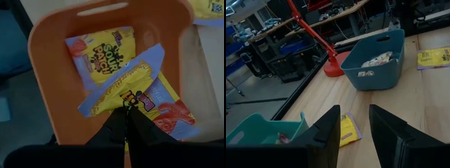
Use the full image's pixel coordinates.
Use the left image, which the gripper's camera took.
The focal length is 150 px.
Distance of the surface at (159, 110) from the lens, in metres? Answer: Somewhere near 0.108 m.
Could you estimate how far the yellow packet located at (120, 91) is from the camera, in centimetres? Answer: Looks like 9.9 cm.
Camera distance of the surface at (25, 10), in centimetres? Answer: Close to 20.4 cm.
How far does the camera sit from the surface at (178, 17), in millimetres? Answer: 128 mm or so.
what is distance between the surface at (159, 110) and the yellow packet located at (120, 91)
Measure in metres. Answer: Looks like 0.033 m.
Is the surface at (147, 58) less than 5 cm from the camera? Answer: No.
